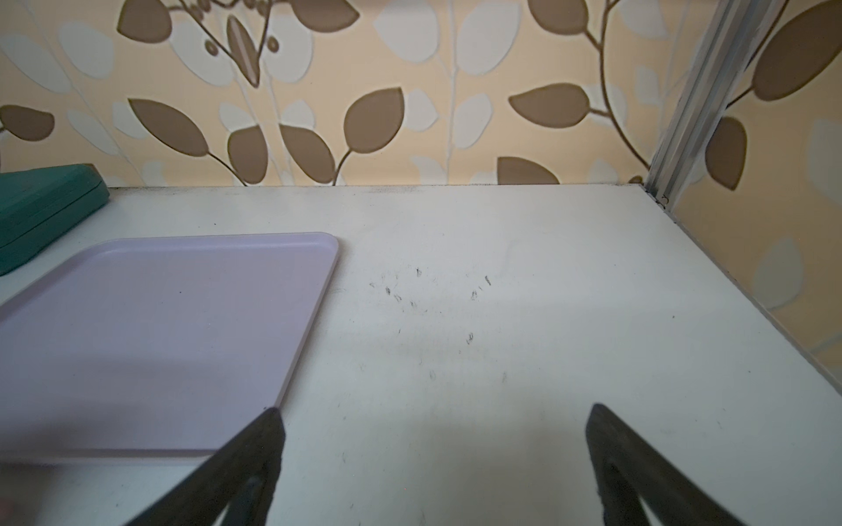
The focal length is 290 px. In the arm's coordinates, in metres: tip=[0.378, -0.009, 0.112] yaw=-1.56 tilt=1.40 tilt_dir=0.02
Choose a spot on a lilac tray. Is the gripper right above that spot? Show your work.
Lilac tray: pixel (153, 338)
Where the gripper would land: below the image
Gap right in the image ≈ -0.248 m
Gap up in the image ≈ 0.121 m
Image right, in the arm's axes = (cos(yaw), sin(yaw)) = (cos(-1.56), sin(-1.56)) = (0.011, -1.000)
Image up, in the arm's axes = (-sin(yaw), cos(yaw)) = (1.000, 0.011)
Move = gap right * image right + gap up * image up = -0.248 * (0.011, -1.000) + 0.121 * (1.000, 0.011) = (0.118, 0.249) m
New position = tip + move = (0.378, -0.009) + (0.118, 0.249) = (0.496, 0.240) m
Distance to move = sqrt(0.118^2 + 0.249^2) = 0.276 m
Lined up (within 0.02 m)? 0.276 >= 0.02, so no
